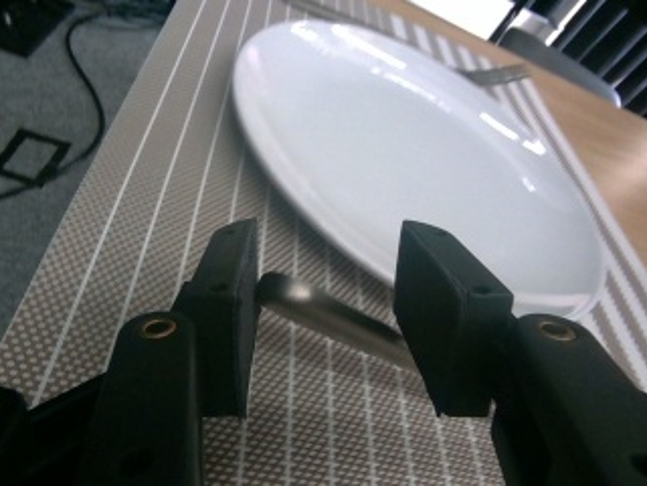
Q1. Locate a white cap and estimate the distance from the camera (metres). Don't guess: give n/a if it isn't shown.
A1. n/a

